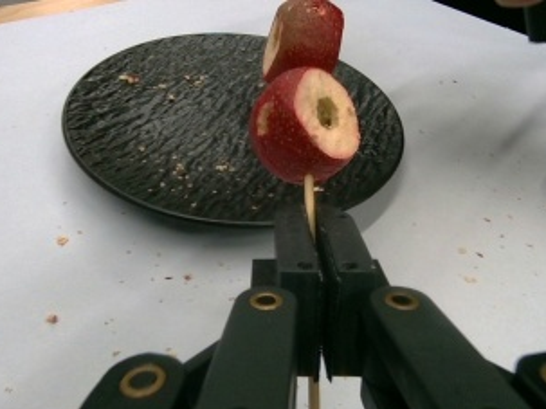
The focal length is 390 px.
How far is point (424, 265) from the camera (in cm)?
20.3
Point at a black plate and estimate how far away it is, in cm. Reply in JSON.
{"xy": [157, 130], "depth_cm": 23.9}
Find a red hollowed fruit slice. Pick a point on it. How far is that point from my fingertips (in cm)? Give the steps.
Where the fingertips would meet: at (304, 242), depth ~ 11.4 cm
Red hollowed fruit slice: at (303, 128), depth ~ 8.3 cm
Ahead = object depth - fingertip depth = 8.3 - 11.4 = -3.1 cm
Right of the fingertips ~ -0.3 cm
Down from the fingertips ~ -2.6 cm
Total distance = sqrt(ahead**2 + right**2 + down**2) = sqrt((-3.1)**2 + (-0.3)**2 + (-2.6)**2) = 4.1 cm
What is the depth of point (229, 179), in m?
0.216
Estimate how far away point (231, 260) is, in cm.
19.3
